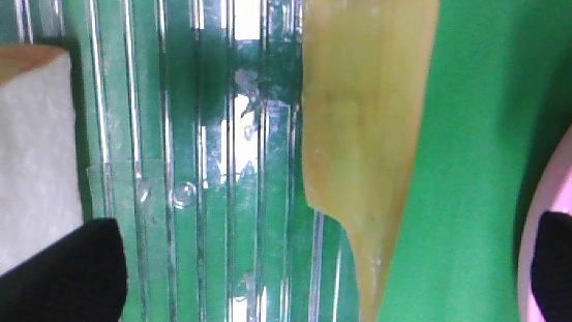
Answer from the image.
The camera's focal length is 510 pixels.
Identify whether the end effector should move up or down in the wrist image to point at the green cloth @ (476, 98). up
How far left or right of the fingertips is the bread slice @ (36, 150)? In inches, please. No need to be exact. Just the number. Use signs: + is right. -3
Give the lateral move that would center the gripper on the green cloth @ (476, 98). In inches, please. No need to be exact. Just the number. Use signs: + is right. +2
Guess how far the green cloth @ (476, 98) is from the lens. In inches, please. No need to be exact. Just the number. 7
